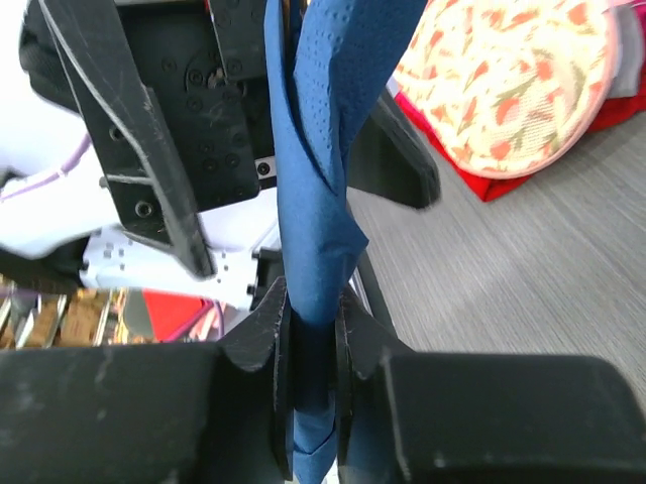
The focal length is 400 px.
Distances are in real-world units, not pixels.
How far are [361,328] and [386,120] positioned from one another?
71mm

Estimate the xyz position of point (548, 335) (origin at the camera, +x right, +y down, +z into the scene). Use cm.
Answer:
(19.7, 8.2, 34.4)

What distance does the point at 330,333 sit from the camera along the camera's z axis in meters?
0.106

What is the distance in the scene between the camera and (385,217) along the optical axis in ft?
1.887

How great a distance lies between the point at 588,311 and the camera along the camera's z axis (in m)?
0.326

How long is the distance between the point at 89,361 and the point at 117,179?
0.134 metres

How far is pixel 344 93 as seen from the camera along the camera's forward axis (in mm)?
78

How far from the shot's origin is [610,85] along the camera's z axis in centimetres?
33.1

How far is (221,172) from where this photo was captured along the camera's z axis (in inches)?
6.82

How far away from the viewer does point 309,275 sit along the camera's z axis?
98 mm

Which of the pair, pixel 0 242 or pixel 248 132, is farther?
pixel 0 242

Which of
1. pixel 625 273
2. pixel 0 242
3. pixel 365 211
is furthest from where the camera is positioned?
pixel 365 211

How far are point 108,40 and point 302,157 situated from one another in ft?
0.301

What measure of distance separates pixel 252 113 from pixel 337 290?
11.2cm

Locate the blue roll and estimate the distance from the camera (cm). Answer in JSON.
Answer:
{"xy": [308, 151], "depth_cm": 8.5}

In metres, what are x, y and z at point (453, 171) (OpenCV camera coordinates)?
(0.164, -0.088, 0.499)

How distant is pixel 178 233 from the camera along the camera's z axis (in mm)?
104

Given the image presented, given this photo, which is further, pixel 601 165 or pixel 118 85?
pixel 601 165
